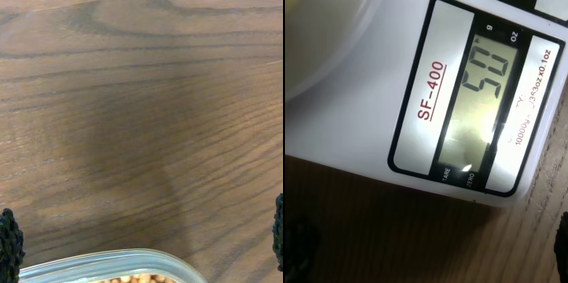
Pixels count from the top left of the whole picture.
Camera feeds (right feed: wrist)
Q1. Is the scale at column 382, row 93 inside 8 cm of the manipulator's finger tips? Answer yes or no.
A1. yes

